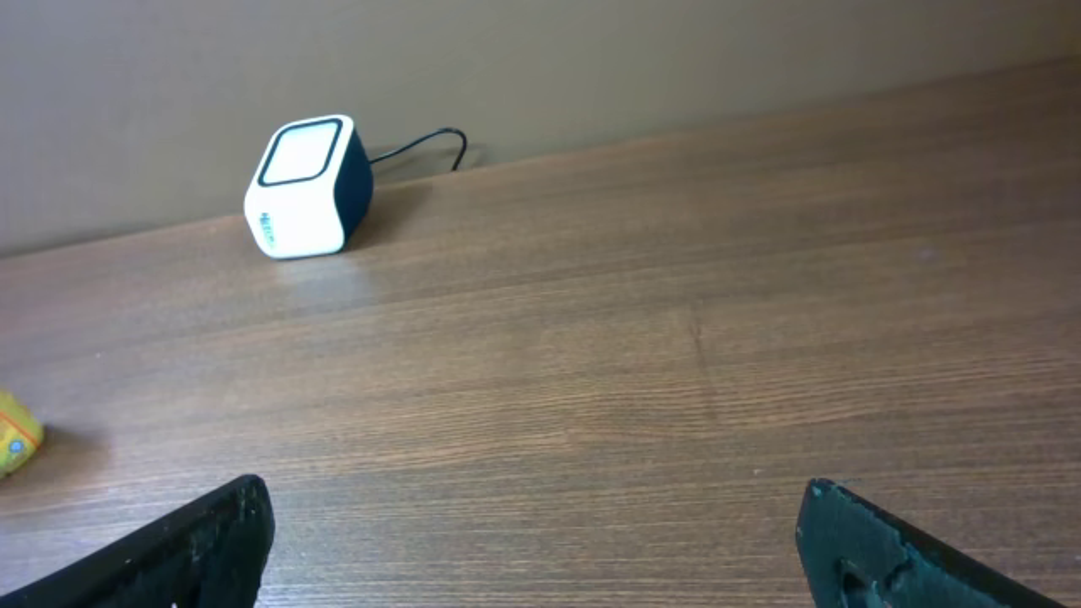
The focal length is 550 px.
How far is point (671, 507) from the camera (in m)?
0.238
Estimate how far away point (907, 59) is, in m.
0.529
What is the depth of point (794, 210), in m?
0.405
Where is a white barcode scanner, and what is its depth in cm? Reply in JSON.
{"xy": [309, 191], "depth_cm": 46.7}
